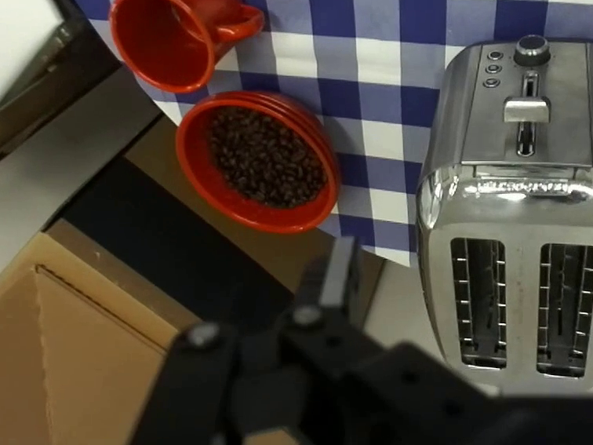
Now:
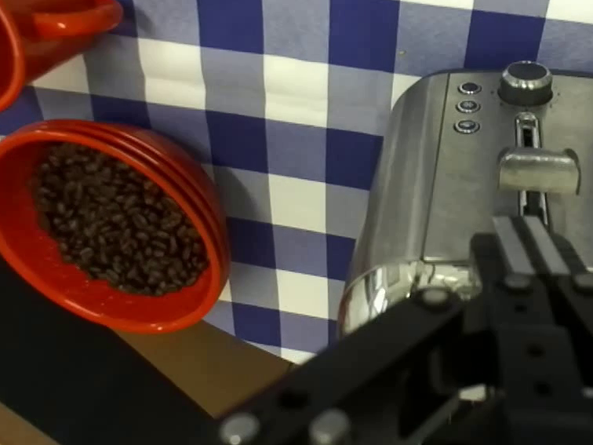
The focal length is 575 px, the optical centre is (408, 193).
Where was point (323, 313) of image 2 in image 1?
[404, 219]
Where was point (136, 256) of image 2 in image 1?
[276, 181]
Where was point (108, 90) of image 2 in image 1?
[251, 68]
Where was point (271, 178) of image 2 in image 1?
[364, 123]
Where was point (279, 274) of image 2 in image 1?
[372, 192]
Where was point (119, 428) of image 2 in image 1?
[253, 320]
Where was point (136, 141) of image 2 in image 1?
[275, 101]
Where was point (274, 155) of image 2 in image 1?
[365, 106]
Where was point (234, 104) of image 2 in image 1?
[336, 73]
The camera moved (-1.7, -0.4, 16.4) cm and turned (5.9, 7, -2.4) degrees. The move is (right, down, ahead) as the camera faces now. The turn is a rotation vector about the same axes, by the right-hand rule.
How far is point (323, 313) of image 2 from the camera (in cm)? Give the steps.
In image 1: (404, 219)
Lens distortion: small
Without the rotation = (404, 219) rotated by (-5.9, -7, 2.4) degrees = (331, 278)
Parallax in y = 278 - 313 = -35 px
Pixels from centre = 278 - 193 = 85 px
Depth = (focal length · move down - pixels from centre · move ahead) / parallax = (575 · (-0.4) - 85 · 16.4) / (-35) = (-230 - 1394) / (-35) = -1624 / (-35) = 46.4 cm
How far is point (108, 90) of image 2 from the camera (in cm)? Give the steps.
In image 1: (251, 68)
Lens distortion: small
Without the rotation = (251, 68) rotated by (-5.9, -7, 2.4) degrees = (180, 117)
Parallax in x = 180 - 108 = 72 px
Pixels from centre = 180 - 408 = -228 px
Depth = (focal length · move right - pixels from centre · move ahead) / parallax = (575 · (-1.7) - (-228) · 16.4) / 72 = (-977.5 - (-3739.2)) / 72 = 2761.7 / 72 = 38.4 cm
